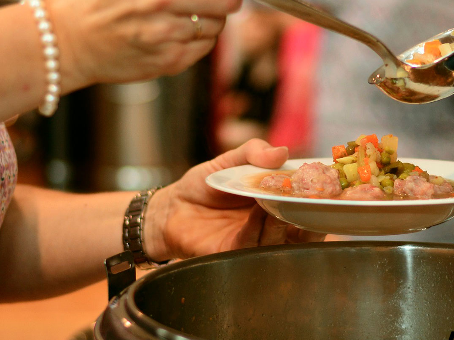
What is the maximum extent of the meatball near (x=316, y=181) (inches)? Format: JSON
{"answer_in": 1.4}
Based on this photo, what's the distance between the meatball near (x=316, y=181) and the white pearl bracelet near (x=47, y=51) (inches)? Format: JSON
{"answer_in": 9.8}
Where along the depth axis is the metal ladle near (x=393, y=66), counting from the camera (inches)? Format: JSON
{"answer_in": 33.3}
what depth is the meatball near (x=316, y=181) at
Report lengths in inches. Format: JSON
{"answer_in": 31.3}
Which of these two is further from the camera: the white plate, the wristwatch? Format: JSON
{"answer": "wristwatch"}
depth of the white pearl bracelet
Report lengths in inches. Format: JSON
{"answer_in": 25.3}
